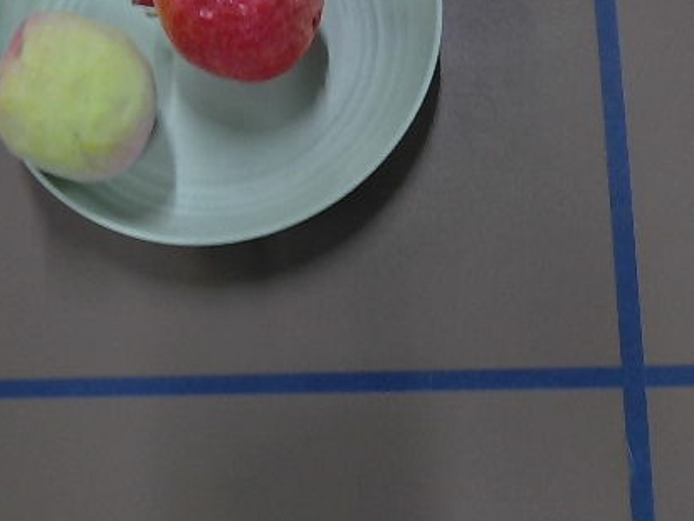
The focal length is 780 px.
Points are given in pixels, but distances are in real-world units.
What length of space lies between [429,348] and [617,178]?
12.3 cm

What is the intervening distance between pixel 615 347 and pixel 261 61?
21.2 cm

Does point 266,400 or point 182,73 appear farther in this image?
point 182,73

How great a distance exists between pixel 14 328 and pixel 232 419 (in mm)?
126

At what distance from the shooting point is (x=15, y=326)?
395 mm

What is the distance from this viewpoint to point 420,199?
1.280ft

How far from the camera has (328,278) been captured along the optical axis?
38.7 centimetres

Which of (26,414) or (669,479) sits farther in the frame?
(26,414)

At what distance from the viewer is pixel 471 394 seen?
37.1 centimetres

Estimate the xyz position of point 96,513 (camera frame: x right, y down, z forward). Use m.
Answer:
(-0.124, 0.125, 0.375)

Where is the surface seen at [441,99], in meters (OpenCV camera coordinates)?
(0.048, -0.081, 0.399)

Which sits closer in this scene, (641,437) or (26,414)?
(641,437)

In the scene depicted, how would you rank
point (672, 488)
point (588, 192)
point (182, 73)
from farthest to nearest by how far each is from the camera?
1. point (182, 73)
2. point (588, 192)
3. point (672, 488)

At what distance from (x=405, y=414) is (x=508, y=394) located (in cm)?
4.9

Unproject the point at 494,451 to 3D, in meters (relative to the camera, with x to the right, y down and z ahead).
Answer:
(0.069, 0.090, 0.366)

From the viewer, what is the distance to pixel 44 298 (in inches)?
15.62

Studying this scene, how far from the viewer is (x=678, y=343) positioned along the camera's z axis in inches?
14.49

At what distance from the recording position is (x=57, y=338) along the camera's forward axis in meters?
0.392

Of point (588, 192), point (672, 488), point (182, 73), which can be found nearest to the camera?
point (672, 488)

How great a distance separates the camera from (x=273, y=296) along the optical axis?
387mm

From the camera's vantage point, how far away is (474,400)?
0.371 metres

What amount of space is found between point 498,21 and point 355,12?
73mm

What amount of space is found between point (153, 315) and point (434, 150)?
0.165 meters
